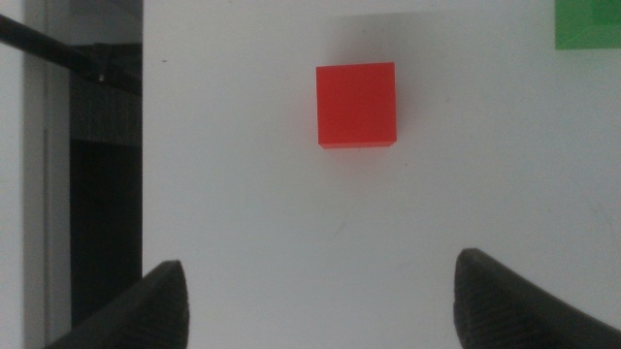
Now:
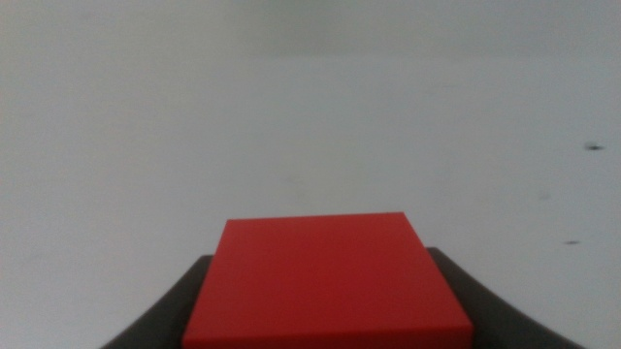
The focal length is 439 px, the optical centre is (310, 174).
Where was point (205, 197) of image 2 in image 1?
[553, 226]
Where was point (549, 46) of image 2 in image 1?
out of view
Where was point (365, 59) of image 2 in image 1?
out of view
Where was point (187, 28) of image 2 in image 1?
[543, 105]
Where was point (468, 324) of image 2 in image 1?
on the gripper
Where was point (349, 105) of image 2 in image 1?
out of view
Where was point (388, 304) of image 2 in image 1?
on the gripper
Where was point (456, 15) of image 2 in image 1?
out of view
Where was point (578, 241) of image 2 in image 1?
out of view
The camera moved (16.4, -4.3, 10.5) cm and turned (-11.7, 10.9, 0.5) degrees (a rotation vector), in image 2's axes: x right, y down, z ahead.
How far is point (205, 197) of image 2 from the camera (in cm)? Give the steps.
In image 1: (553, 226)
Lens distortion: small
Without the rotation = (553, 226) rotated by (11.7, -10.9, -0.5) degrees = (453, 134)
Parallax in x = 453 − 205 = 248 px
Pixels from centre = 453 − 310 = 143 px
Depth = (focal length × move right − pixels from centre × move ahead) ÷ parallax = (439 × 16.4 − 143 × 10.5) ÷ 248 = (7199.6 − 1501.5) ÷ 248 = 5698.1 ÷ 248 = 23.0 cm
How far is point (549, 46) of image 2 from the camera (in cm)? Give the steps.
In image 1: out of view, so can't triangulate
Estimated depth ≈ 22.7 cm
